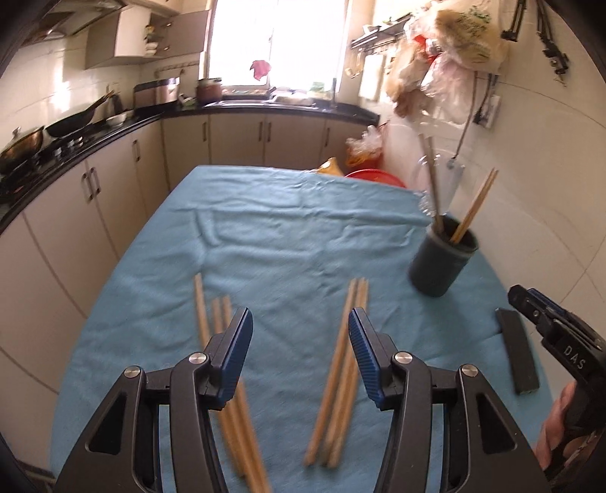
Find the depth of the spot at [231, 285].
~0.281 m
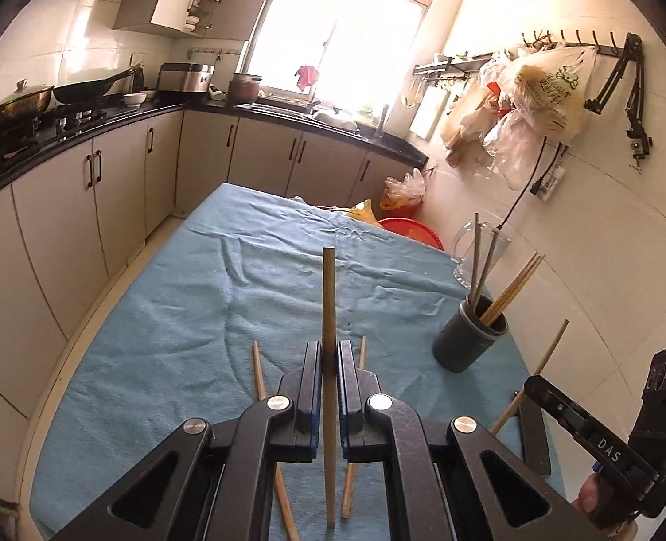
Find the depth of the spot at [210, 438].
~0.060 m
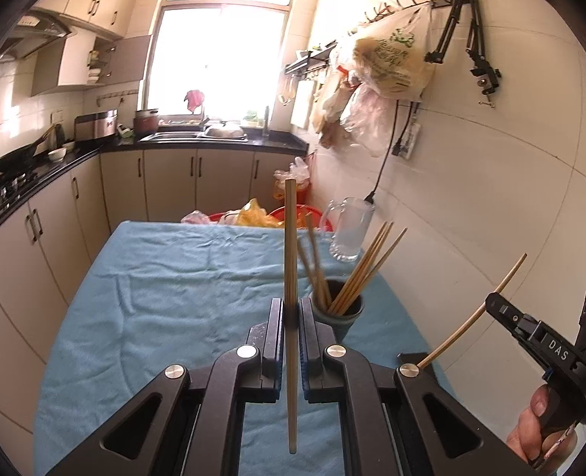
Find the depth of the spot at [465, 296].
~0.422 m
